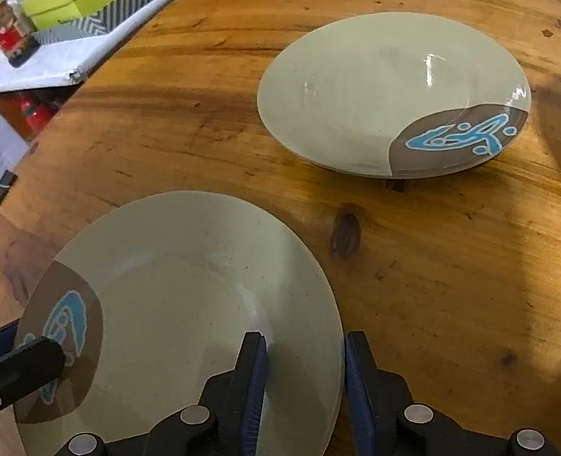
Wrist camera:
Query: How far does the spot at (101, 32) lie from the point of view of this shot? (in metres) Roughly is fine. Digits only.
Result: 0.42
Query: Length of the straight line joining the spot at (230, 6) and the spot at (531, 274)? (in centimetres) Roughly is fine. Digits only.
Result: 35
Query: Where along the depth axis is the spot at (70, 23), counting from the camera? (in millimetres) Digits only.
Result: 429
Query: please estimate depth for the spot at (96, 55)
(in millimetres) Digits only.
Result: 406
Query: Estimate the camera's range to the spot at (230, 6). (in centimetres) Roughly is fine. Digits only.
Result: 33
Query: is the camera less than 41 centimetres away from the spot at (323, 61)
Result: yep
